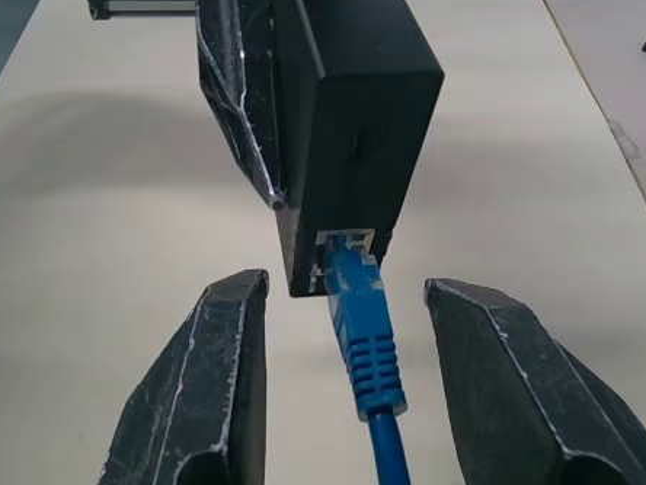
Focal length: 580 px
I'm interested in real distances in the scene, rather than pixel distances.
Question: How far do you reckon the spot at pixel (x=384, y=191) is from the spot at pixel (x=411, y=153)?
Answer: 0.9 cm.

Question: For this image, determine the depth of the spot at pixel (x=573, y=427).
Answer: 6.3 cm.

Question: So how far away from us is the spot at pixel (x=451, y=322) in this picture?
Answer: 9.0 cm.

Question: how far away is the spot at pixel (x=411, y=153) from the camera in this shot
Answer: 9.9 cm.

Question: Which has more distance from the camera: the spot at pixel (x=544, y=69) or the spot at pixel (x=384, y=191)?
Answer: The spot at pixel (x=544, y=69).

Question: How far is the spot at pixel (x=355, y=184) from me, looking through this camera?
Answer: 10.2 cm.

